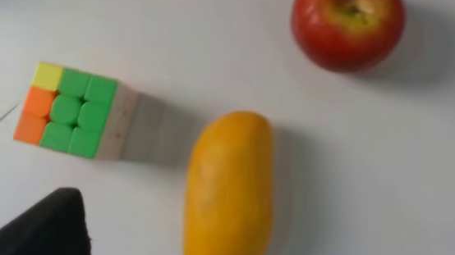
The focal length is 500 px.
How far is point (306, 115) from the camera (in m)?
0.420
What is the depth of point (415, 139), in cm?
42.0
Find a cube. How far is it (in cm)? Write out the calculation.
Pixel: (77, 112)
Opposite edges: (26, 100), (128, 125)
Apparent size = √((128 − 26)² + (125 − 100)²) = 105 px
True size ≈ 7.9 cm
Distance = focal length × true size / apparent size = 500 × 7.9 / 105 = 37.6 cm
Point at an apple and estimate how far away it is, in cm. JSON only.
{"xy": [347, 11], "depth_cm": 36.1}
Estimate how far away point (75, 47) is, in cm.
41.9
